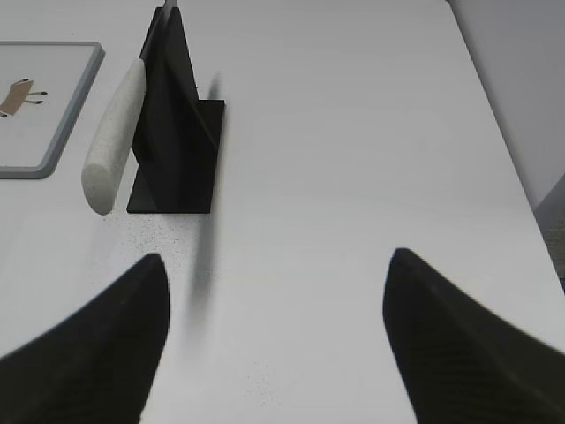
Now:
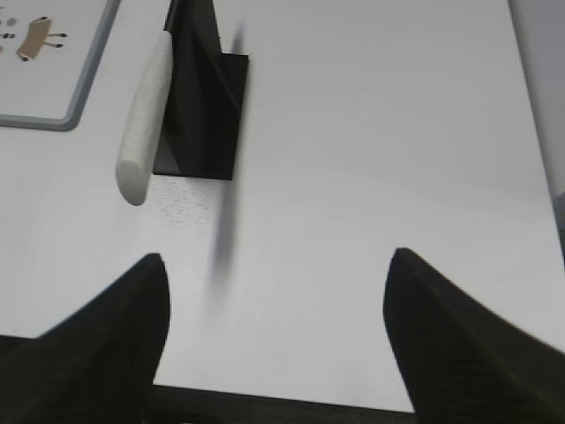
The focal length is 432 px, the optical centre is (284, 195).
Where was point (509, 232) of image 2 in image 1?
[497, 246]
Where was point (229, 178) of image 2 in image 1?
[208, 212]
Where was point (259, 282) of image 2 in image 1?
[242, 313]
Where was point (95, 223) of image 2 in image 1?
[66, 265]
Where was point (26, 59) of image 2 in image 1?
[5, 116]
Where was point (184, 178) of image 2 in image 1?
[161, 215]
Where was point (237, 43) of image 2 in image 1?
[213, 91]
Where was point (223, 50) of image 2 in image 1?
[200, 97]
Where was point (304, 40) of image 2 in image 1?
[277, 86]
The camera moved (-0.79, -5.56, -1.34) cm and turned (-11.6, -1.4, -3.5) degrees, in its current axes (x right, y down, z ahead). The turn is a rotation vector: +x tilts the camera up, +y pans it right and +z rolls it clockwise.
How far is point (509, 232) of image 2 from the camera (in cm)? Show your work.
Match in image 1: (497, 246)
Lens distortion: small
Without the rotation = (497, 246) rotated by (11.6, 1.4, 3.5) degrees = (508, 172)
Parallax in y = 172 − 232 = -60 px
Pixels from centre = 172 − 195 = -23 px
Depth = (focal length × move down − pixels from centre × move ahead) ÷ parallax = (432 × (-5.56) − (-23) × (-1.34)) ÷ (-60) = (-2401.92 − 30.82) ÷ (-60) = -2432.74 ÷ (-60) = 40.5 cm
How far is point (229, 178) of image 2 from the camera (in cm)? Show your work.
Match in image 1: (208, 212)
Lens distortion: small
Without the rotation = (208, 212) rotated by (11.6, 1.4, 3.5) degrees = (220, 120)
Parallax in y = 120 − 178 = -58 px
Pixels from centre = 120 − 195 = -75 px
Depth = (focal length × move down − pixels from centre × move ahead) ÷ parallax = (432 × (-5.56) − (-75) × (-1.34)) ÷ (-58) = (-2401.92 − 100.5) ÷ (-58) = -2502.42 ÷ (-58) = 43.1 cm
